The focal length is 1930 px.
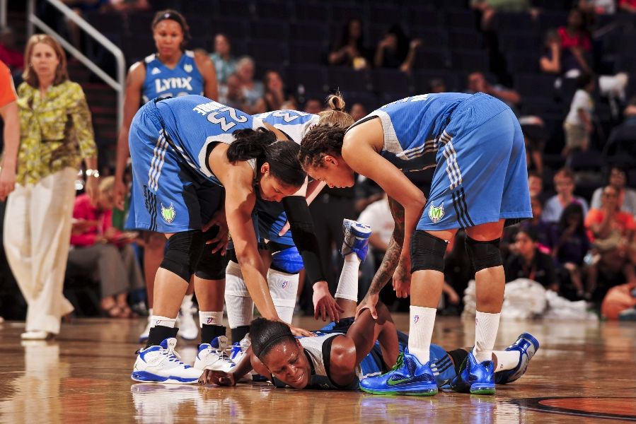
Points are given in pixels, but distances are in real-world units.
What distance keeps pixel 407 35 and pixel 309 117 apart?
17018 millimetres

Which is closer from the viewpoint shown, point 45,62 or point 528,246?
point 45,62

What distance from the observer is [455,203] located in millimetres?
6965

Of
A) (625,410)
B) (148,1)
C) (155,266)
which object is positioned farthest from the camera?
(148,1)

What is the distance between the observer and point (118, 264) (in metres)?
16.1

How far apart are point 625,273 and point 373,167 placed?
11814 millimetres

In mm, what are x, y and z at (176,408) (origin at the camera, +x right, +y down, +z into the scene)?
(-444, 616, 6066)

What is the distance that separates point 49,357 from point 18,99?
8.69 ft

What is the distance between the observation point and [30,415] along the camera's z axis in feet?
18.5

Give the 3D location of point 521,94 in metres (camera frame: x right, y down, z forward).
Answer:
(2.60, -1.50, 24.69)

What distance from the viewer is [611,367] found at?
918 centimetres

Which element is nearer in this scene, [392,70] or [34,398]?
[34,398]

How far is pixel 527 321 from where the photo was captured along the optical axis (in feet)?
56.4

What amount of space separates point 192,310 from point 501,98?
32.3 feet

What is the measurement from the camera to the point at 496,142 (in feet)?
23.0

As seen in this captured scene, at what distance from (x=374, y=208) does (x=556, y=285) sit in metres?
1.92

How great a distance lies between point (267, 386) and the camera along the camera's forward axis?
24.7 ft

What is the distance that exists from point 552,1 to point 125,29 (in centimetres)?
881

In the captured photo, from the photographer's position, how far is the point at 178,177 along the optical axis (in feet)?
26.0

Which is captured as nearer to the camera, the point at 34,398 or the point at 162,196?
the point at 34,398

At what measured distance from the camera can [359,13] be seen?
2586 centimetres

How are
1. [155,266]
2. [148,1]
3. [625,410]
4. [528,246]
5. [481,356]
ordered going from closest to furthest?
[625,410] < [481,356] < [155,266] < [528,246] < [148,1]

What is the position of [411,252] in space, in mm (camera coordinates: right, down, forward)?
(343, 149, 7090)
